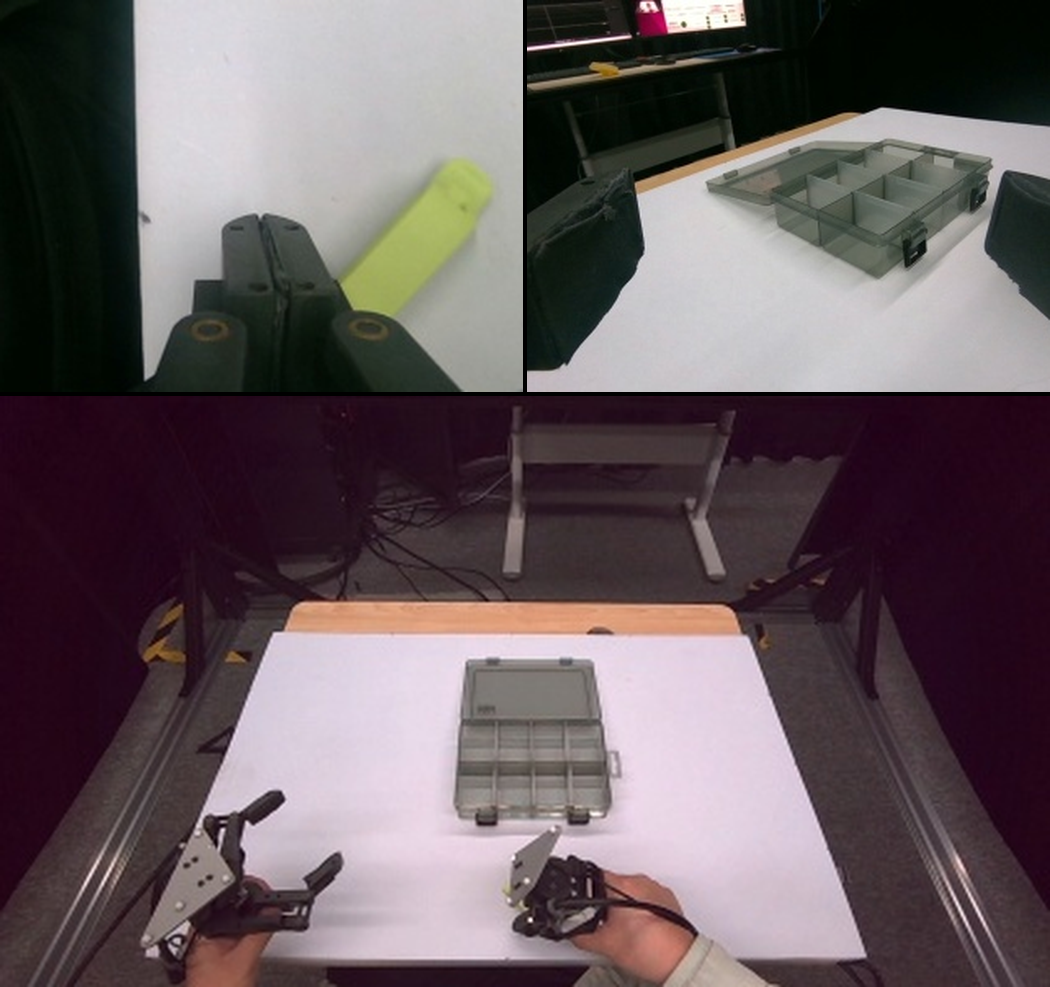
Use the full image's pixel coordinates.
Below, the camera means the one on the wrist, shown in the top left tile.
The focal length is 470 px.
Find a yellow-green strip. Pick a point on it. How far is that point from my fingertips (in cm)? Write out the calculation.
Where the fingertips would meet: pixel (255, 251), depth ≈ 11.2 cm
Yellow-green strip: pixel (414, 240), depth ≈ 10.9 cm
Forward = object depth − fingertip depth = 10.9 − 11.2 = -0.3 cm
Right of the fingertips ≈ 3.7 cm
Down from the fingertips ≈ -0.3 cm
Straight-line distance = √(forward² + right² + down²) = √((-0.3)² + 3.7² + (-0.3)²) = 3.7 cm
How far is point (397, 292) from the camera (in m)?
0.10
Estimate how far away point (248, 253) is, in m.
0.09
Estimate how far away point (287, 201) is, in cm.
11.8
